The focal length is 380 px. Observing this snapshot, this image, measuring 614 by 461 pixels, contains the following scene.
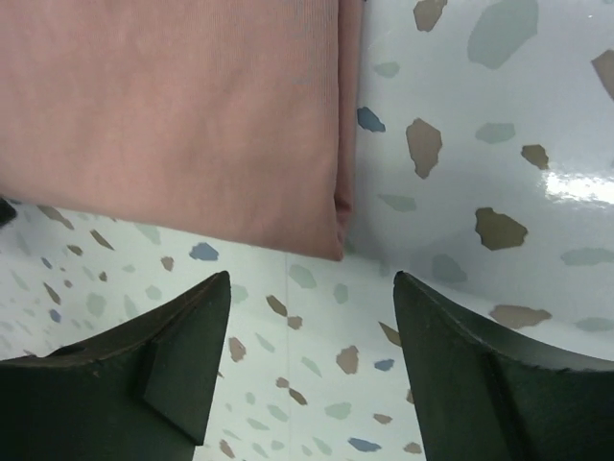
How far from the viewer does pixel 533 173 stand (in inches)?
4.85

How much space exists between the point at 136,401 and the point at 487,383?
66 millimetres

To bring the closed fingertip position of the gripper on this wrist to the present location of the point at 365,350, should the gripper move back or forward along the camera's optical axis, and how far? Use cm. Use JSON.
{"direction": "forward", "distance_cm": 3.7}

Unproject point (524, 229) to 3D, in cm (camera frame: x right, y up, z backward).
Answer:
(7.4, 0.3, -13.2)

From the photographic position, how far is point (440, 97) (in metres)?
0.124

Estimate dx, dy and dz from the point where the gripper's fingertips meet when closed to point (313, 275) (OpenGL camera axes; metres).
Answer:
(0.001, 0.000, -0.028)

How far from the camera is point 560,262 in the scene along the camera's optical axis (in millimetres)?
133

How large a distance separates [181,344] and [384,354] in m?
0.116

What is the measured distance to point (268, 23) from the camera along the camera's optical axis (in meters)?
0.122

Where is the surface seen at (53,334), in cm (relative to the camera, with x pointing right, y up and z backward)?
(-22.1, -8.3, -31.5)

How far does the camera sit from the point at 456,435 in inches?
3.31

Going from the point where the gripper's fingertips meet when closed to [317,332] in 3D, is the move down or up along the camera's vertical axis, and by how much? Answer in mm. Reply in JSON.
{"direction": "down", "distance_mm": 32}

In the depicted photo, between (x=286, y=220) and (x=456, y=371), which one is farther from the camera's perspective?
(x=286, y=220)

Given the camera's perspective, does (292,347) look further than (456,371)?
Yes

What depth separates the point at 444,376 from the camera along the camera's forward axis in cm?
9.1

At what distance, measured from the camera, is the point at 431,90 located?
12.4 cm

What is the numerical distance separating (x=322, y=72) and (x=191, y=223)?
86mm

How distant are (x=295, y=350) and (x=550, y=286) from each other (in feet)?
0.417

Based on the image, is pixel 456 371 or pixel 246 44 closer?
pixel 456 371

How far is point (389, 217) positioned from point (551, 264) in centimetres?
6.0

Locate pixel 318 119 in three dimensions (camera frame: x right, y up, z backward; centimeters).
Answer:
(0.1, 4.1, -13.1)

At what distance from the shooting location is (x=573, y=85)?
109mm

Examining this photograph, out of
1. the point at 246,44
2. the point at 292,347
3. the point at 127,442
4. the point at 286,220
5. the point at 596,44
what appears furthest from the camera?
the point at 292,347

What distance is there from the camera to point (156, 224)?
0.177 meters

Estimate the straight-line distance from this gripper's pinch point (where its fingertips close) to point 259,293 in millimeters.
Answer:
56

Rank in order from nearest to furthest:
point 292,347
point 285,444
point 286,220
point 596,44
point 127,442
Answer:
point 127,442
point 596,44
point 286,220
point 292,347
point 285,444
